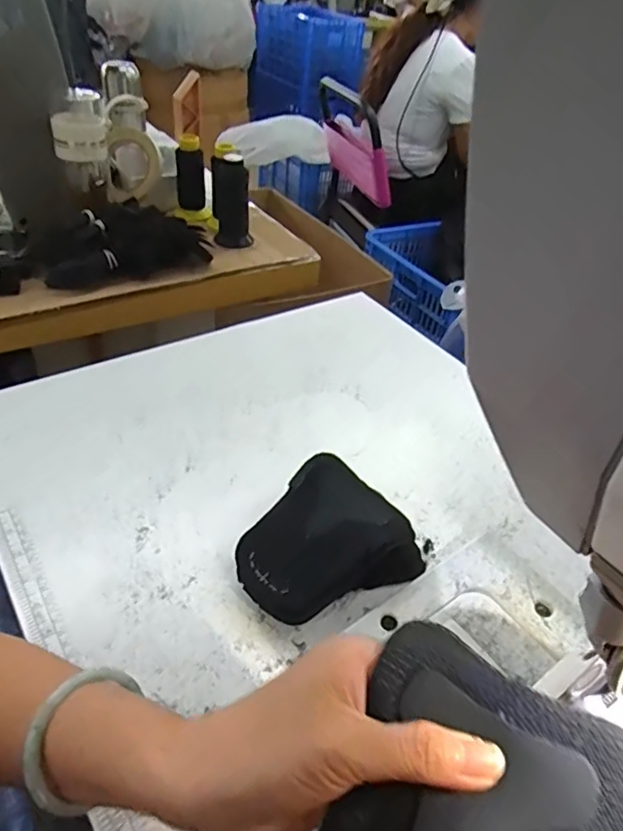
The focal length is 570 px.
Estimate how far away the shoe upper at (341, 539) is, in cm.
44.8
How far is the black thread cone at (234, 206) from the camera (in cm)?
87.1
